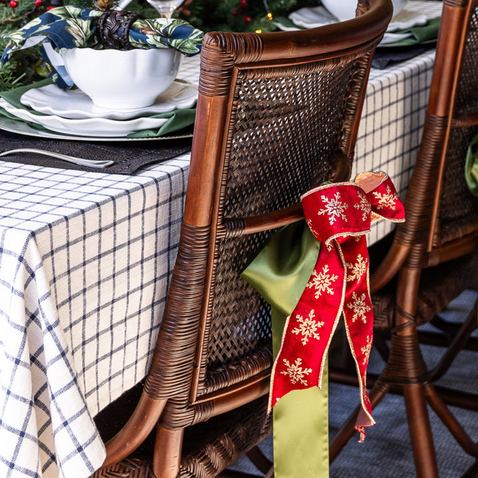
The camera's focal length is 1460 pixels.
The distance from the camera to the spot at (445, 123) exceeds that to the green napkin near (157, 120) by 0.3 m.
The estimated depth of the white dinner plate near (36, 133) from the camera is 2.0 m.
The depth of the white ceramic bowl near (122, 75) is 2.1 m.
